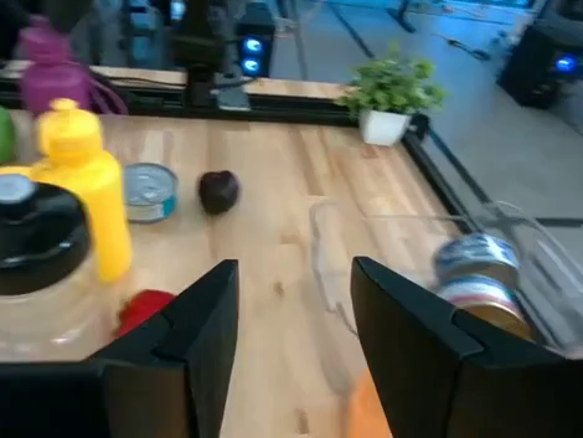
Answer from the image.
the small tin can located at (x=150, y=179) lateral position vs fingertips - left by 158mm
the black lid located at (x=17, y=232) horizontal side vs hand - left
end effector to the black lid located at (x=17, y=232) axial - 85mm
